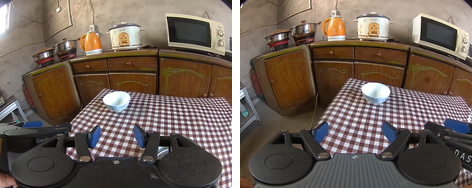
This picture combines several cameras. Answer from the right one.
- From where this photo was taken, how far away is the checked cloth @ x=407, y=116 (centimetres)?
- Roughly 43 centimetres
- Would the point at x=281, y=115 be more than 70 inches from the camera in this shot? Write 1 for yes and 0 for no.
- 0
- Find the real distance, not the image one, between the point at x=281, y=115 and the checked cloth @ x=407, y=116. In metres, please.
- Roughly 1.24 metres
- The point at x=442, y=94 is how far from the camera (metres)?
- Roughly 0.65 metres
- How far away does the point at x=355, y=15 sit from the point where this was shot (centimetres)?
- Roughly 96 centimetres
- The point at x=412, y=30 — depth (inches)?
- Roughly 34 inches
